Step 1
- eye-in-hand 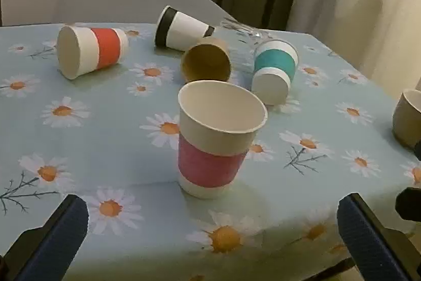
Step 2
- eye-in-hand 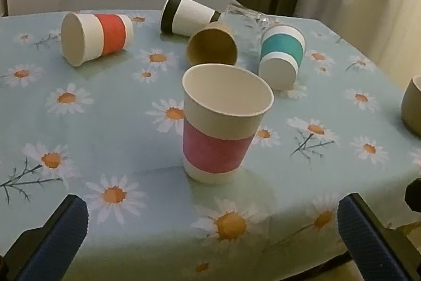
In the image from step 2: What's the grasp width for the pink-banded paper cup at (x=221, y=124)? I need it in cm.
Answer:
6.1
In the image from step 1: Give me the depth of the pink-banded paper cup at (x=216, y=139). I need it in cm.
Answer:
23.6
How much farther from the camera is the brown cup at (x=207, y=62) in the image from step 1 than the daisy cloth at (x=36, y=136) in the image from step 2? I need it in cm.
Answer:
15.4
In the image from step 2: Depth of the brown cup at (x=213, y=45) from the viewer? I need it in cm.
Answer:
43.4
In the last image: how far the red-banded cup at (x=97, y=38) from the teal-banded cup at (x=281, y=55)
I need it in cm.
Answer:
24.9
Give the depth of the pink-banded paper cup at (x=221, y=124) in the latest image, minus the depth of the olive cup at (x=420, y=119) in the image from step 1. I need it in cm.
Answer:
-15.9
